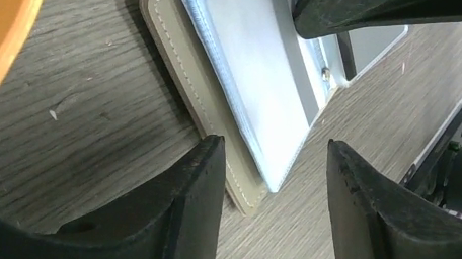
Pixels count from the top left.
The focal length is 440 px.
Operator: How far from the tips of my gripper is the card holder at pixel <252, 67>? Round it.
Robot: It's 3 cm.
